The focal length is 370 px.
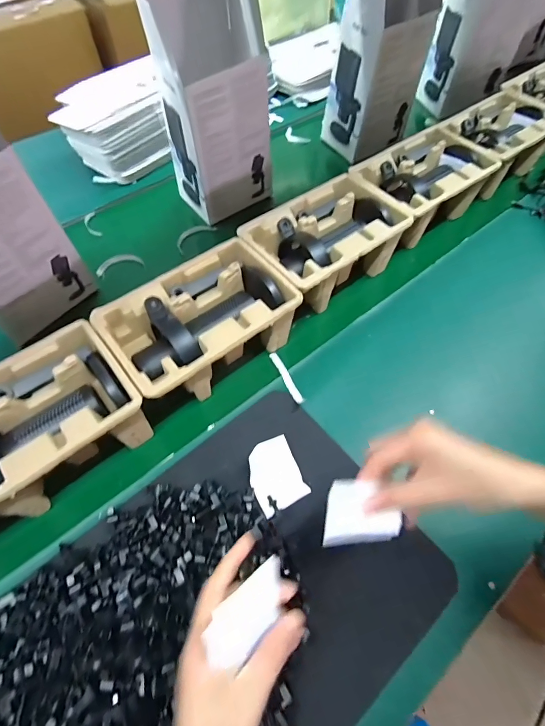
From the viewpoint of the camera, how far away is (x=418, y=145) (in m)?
0.648

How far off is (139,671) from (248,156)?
0.709 meters

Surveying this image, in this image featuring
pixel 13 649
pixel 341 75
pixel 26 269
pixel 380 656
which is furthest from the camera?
pixel 341 75

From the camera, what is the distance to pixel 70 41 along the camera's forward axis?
127.0cm

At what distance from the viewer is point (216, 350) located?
1.385 ft

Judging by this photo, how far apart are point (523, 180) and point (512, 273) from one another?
9.01 inches

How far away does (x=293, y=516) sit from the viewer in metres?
0.420

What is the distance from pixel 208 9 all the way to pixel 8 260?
473mm

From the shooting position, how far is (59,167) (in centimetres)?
79.2

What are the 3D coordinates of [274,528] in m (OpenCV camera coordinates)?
(0.002, 0.183, 0.403)

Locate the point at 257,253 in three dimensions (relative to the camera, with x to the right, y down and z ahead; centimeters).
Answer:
(-2.1, -15.1, 50.2)

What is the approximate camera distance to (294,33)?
1046 millimetres

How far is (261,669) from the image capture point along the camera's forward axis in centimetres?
23.8

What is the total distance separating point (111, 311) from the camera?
44.5cm

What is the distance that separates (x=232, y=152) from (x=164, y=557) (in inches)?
23.82

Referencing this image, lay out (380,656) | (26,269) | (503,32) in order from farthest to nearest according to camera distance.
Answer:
(503,32)
(26,269)
(380,656)

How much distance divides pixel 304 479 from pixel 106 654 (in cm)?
24.5

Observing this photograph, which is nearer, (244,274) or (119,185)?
(244,274)

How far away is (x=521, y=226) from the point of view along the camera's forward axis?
69.6 cm

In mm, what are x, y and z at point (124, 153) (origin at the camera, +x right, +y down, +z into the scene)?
(-292, -414, 719)

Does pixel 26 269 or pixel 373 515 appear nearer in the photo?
pixel 373 515

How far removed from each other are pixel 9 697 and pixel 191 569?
167 mm

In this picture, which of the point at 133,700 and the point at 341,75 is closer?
the point at 133,700
